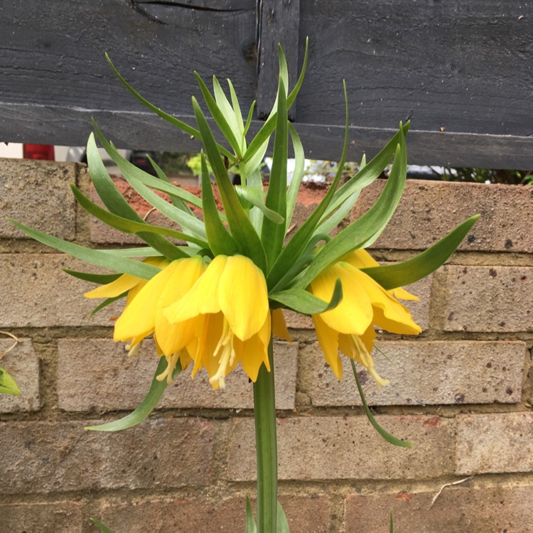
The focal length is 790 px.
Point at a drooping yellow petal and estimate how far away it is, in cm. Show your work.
Position in the image: (243, 296)
Endpoints: (238, 255), (248, 338)
Apparent size = √((248 − 238)² + (338 − 255)²) = 84 px
Real size ≈ 4.6 cm
Depth = focal length × real size ÷ apparent size = 790 × 4.6 ÷ 84 = 43.3 cm
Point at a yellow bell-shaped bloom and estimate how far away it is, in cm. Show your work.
Position in the image: (227, 318)
Endpoints: (223, 386), (226, 256)
Apparent size = √((226 − 223)² + (386 − 256)²) = 130 px
Real size ≈ 7.2 cm
Depth = focal length × real size ÷ apparent size = 790 × 7.2 ÷ 130 = 43.8 cm
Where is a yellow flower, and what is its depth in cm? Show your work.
Position in the image: (358, 313)
Endpoints: (354, 251), (378, 385)
Apparent size = √((378 − 354)² + (385 − 251)²) = 136 px
Real size ≈ 7.9 cm
Depth = focal length × real size ÷ apparent size = 790 × 7.9 ÷ 136 = 45.9 cm
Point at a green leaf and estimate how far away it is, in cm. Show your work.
Position in the image: (276, 184)
Endpoints: (269, 266), (281, 76)
Apparent size = √((281 − 269)² + (266 − 76)²) = 190 px
Real size ≈ 11.6 cm
Depth = focal length × real size ÷ apparent size = 790 × 11.6 ÷ 190 = 48.2 cm
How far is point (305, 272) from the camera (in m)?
0.463
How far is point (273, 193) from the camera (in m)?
0.476
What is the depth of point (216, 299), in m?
0.433
